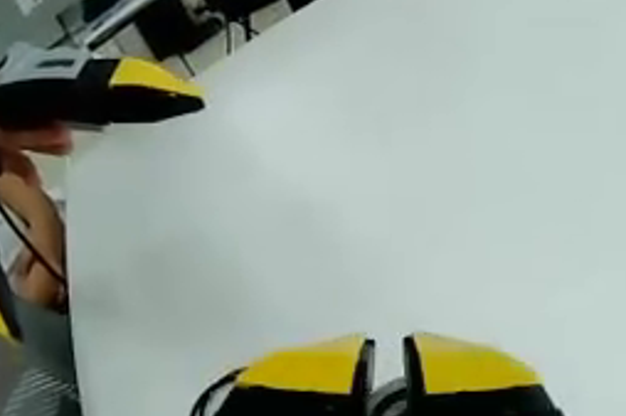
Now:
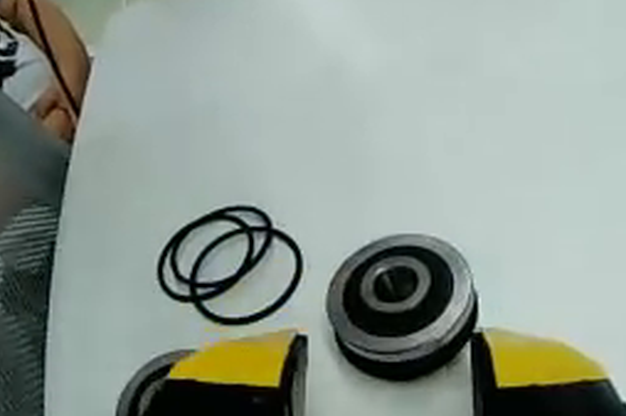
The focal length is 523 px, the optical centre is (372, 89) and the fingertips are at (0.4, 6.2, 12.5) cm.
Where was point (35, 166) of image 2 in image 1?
[28, 327]
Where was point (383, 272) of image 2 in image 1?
out of view
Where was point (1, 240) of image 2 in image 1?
[11, 405]
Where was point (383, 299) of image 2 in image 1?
out of view
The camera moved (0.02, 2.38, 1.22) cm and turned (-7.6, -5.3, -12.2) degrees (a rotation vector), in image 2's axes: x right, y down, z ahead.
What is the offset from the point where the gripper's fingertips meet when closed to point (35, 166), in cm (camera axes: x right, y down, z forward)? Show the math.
Same point in image 1: (28, 327)
Lens distortion: too large to triangulate
Depth ≈ 27.0 cm
Right of the camera ≈ -20.7 cm
Down from the camera ≈ 4.7 cm
Offset = (right, down, depth) - fingertips = (-20.7, 4.7, 27.0) - (0.4, 6.2, 12.5) = (-21.1, -1.5, 14.5) cm
Between the fingers? no
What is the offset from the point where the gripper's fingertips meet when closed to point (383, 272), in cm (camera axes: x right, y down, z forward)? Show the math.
Same point in image 1: out of view, so can't triangulate
Depth ≈ 14.0 cm
Right of the camera ≈ 0.3 cm
Down from the camera ≈ 5.1 cm
Offset = (right, down, depth) - fingertips = (0.3, 5.1, 14.0) - (0.4, 6.2, 12.5) = (-0.1, -1.1, 1.5) cm
Between the fingers? maybe
